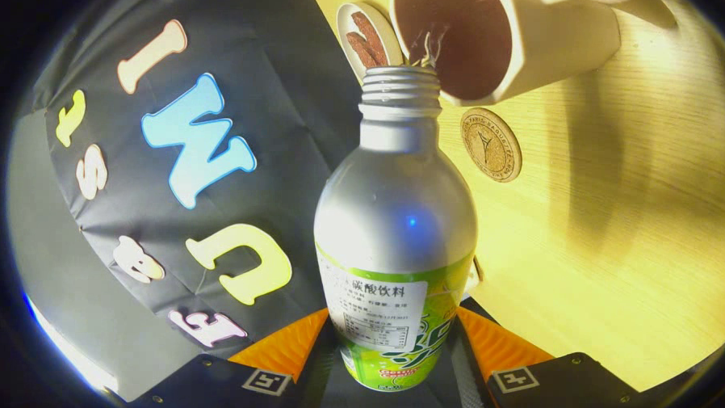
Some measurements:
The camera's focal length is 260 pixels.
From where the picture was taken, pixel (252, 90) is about 60.1 centimeters away.
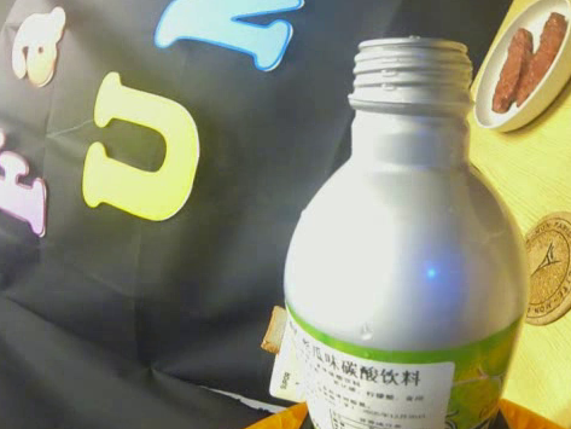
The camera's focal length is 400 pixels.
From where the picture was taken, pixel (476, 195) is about 7.8 centimeters away.
